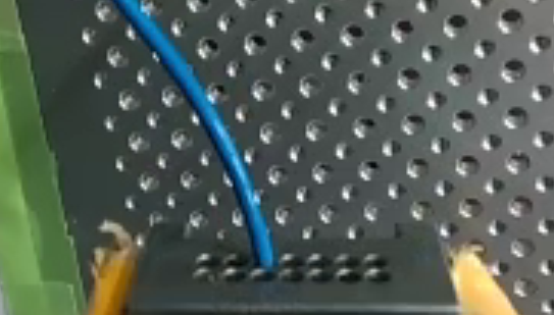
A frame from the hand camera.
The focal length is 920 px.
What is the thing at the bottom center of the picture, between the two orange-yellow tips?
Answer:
It's a black connector-like block with two rows of small holes.
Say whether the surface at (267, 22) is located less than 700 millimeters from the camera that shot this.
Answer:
yes
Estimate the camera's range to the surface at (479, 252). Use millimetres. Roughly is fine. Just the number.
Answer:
396
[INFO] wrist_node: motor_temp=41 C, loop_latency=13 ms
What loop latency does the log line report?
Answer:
13 ms
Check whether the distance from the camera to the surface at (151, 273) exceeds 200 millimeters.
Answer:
no
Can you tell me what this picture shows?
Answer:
A blue wire runs down to a black block with two rows of holes, in front of a dark metal surface covered in perforations, with orange-yellow tips at either side and a green strip on the left.
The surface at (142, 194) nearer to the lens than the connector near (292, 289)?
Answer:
no
